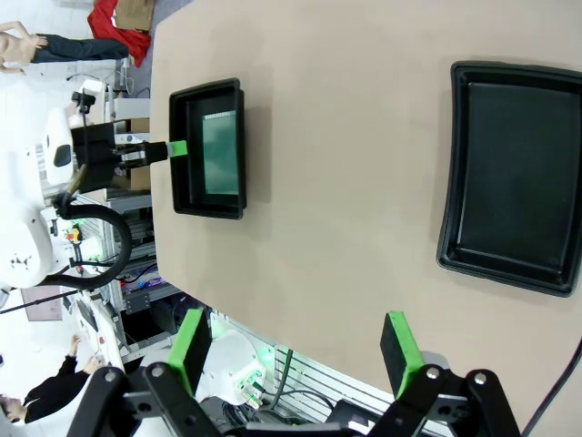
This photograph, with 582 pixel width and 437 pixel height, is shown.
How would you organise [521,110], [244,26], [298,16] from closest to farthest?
[521,110]
[298,16]
[244,26]

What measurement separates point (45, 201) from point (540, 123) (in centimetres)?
55.0

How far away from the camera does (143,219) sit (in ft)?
7.04

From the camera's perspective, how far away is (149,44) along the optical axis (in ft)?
7.83

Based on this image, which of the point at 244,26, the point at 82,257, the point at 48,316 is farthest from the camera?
the point at 48,316

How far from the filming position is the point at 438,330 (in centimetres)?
32.2

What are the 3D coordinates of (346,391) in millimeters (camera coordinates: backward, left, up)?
(-599, -112, -334)

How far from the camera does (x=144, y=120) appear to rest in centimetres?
160.7

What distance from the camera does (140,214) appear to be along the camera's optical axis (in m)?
2.16

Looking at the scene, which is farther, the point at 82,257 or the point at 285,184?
the point at 82,257

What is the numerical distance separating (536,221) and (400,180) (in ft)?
0.49

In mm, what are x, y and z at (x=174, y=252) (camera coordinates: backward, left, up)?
(-660, 248, -55)

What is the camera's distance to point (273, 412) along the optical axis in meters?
0.72

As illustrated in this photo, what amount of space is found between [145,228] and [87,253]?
66.9 cm

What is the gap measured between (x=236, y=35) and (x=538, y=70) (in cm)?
41.9

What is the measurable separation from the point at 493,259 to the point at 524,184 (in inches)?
3.03

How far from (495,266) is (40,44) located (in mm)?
2947

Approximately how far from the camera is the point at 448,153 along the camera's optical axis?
28.9cm

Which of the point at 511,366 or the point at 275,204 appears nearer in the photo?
the point at 511,366

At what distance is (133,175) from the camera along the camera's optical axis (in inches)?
62.38

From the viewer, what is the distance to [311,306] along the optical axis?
0.44 metres

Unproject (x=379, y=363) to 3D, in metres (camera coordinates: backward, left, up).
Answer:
(-0.379, -0.113, -0.174)
